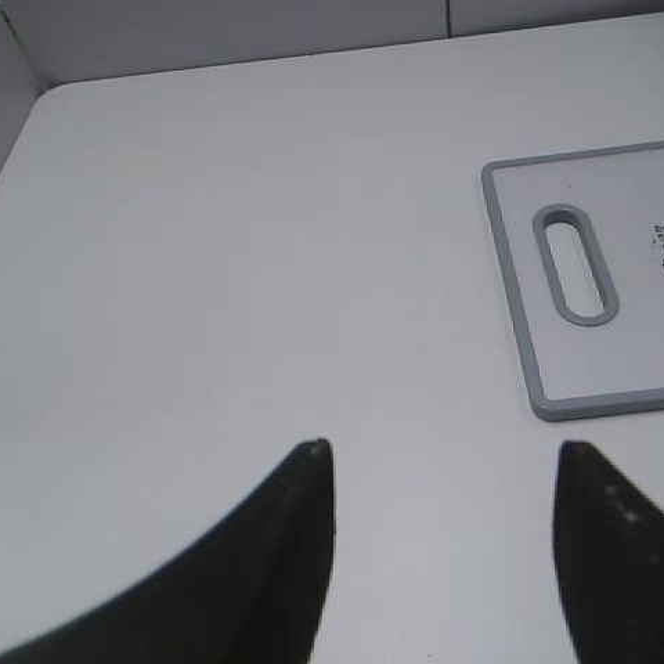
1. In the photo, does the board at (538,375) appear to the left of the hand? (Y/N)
N
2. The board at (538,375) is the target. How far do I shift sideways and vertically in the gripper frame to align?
right by 5.9 centimetres, down by 10.1 centimetres
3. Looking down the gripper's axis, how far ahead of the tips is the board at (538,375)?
25.6 centimetres
